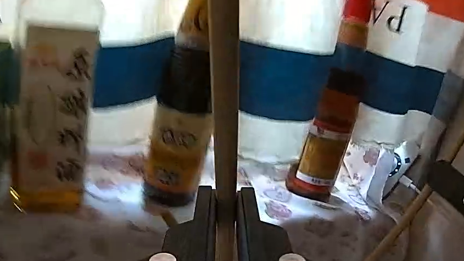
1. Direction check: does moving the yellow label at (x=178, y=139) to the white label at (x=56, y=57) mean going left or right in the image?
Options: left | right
left
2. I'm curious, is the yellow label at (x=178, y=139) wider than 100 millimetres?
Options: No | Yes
No
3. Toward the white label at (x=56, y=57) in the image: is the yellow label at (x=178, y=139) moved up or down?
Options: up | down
up
